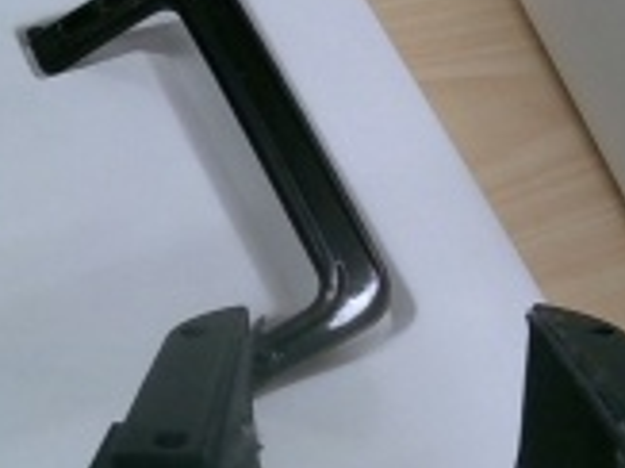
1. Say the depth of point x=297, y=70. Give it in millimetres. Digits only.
223
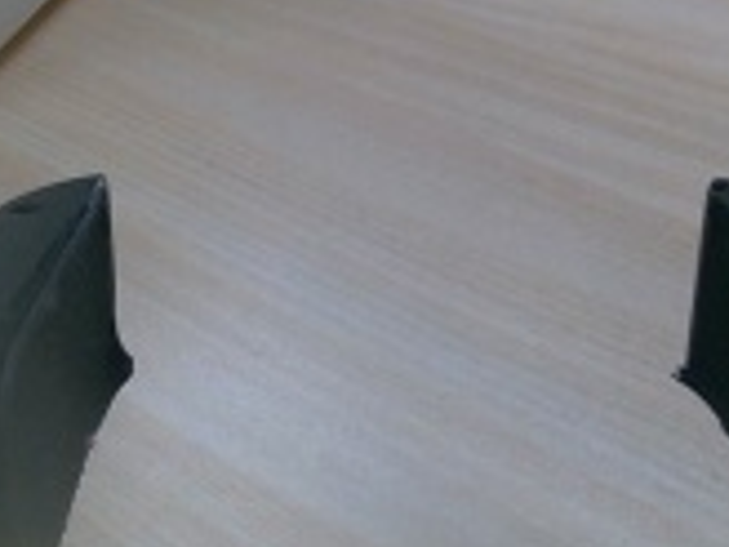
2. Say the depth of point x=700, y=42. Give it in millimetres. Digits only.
203
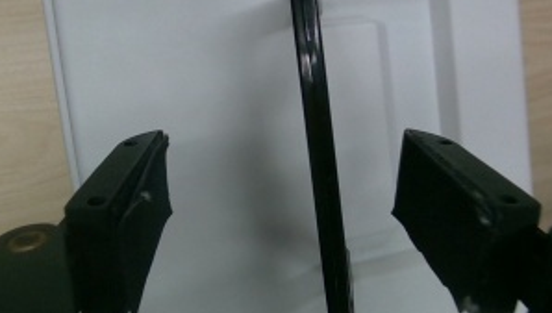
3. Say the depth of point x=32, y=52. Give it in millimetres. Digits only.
243
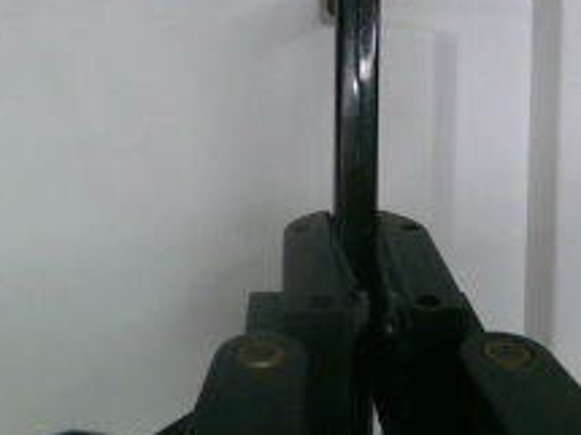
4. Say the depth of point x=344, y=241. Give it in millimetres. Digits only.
102
